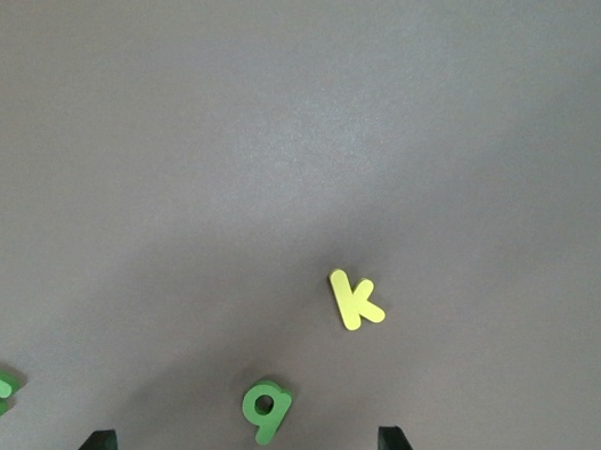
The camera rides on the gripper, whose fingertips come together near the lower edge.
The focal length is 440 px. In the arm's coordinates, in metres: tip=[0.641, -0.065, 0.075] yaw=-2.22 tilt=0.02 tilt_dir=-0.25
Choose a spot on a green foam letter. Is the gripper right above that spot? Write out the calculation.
Green foam letter: pixel (267, 415)
Spot straight below the gripper: (258, 368)
Gap right in the picture ≈ 0.005 m
Gap up in the picture ≈ -0.024 m
Picture right, in the arm's axes = (cos(yaw), sin(yaw)) = (cos(-2.22), sin(-2.22)) = (-0.605, -0.797)
Picture up, in the arm's axes = (-sin(yaw), cos(yaw)) = (0.797, -0.605)
Move = gap right × picture right + gap up × picture up = 0.005 × (-0.605, -0.797) + (-0.024) × (0.797, -0.605) = (-0.022, 0.011) m
Target = tip + move = (0.641, -0.065) + (-0.022, 0.011) = (0.619, -0.054) m
Distance to move = √((-0.022)² + 0.011²) = 0.025 m
Lined up (within 0.02 m)? 0.025 ≥ 0.02, so no
